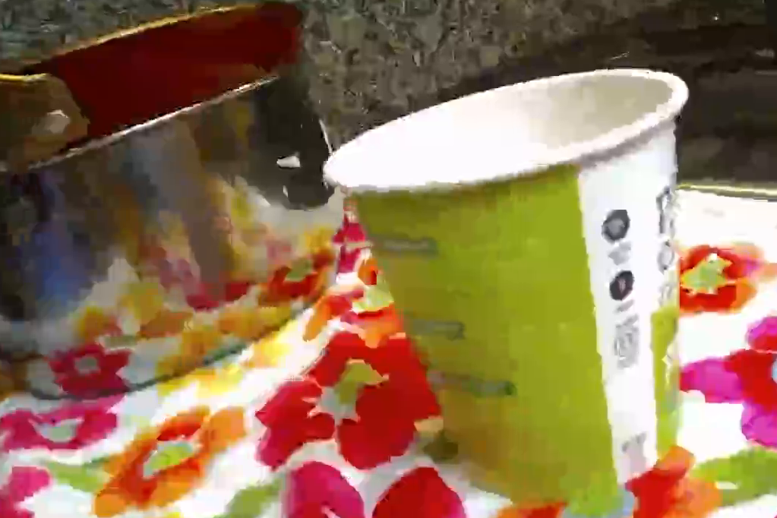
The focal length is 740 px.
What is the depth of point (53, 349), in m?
0.291
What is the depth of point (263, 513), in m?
0.210
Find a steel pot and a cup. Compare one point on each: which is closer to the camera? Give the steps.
Steel pot: pixel (123, 260), depth: about 27.6 cm
Cup: pixel (515, 208), depth: about 14.7 cm
Depths: 14.7 < 27.6
Closer to the camera: cup
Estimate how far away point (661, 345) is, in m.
0.181
